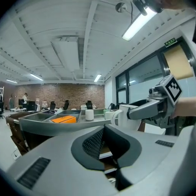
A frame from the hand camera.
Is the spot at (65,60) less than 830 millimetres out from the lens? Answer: no
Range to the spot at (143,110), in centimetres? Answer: roughly 9.8 centimetres
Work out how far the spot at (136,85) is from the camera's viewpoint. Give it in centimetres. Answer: roughly 212.6 centimetres
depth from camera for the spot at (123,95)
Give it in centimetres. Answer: roughly 288.3 centimetres
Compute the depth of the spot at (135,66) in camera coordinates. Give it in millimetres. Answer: roughly 2033 millimetres
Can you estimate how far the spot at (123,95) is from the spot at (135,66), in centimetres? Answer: roughly 156.8 centimetres
